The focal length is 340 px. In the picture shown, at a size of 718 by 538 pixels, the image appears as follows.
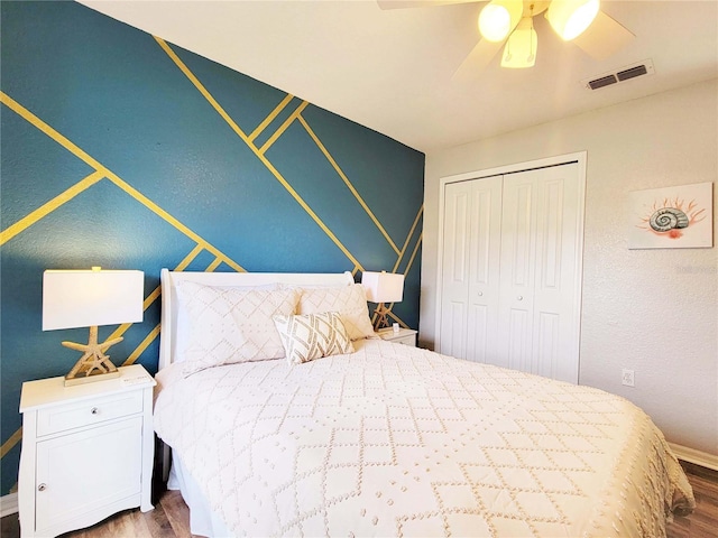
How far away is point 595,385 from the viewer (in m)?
2.67

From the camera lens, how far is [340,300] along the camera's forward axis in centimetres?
240

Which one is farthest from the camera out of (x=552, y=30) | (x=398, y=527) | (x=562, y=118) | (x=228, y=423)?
(x=562, y=118)

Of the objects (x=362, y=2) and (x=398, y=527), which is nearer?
(x=398, y=527)

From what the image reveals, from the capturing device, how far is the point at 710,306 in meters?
2.21

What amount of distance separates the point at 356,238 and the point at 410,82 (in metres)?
1.33

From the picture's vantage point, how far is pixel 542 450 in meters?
1.02

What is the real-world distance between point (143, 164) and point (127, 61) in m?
0.56

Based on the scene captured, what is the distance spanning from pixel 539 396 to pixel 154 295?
207cm

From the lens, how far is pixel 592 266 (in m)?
2.71

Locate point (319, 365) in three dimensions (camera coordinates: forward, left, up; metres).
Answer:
(1.78, 0.21, -0.51)

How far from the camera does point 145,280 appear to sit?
1920 millimetres

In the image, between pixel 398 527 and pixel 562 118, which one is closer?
pixel 398 527

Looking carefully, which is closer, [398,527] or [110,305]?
[398,527]

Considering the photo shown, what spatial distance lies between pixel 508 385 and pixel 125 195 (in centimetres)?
223

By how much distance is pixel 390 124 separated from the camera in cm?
308

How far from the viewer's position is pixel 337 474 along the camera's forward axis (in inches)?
34.8

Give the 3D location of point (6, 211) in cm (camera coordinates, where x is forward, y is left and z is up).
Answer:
(155, 162, 27)

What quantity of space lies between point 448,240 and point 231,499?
3.09m

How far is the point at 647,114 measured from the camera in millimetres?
2455

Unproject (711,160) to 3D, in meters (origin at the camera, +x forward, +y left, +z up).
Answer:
(2.22, -2.32, 0.71)

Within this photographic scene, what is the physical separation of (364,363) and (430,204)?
96.3 inches

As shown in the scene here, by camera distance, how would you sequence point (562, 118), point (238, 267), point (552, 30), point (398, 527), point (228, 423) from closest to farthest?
point (398, 527), point (228, 423), point (552, 30), point (238, 267), point (562, 118)
